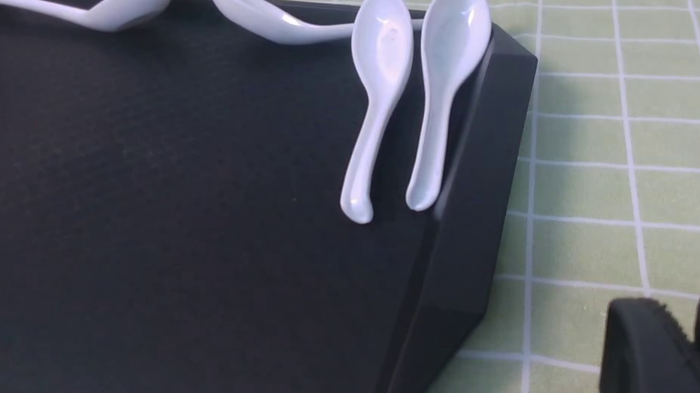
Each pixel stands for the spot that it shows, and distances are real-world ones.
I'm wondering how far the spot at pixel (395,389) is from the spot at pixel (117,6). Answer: 0.295 m
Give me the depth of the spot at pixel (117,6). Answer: 0.410 m
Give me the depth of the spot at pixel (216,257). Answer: 0.296 m
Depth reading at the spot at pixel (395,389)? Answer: 0.231 m
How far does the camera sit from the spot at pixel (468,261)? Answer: 0.260 m
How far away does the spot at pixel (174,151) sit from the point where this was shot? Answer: 0.348 m
